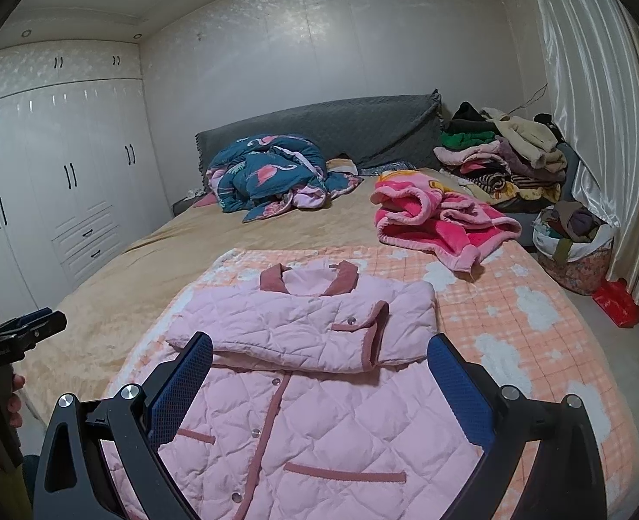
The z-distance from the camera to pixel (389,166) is 1.87 metres.
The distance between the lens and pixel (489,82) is 1.56 metres.
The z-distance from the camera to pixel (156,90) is 2.10 metres.
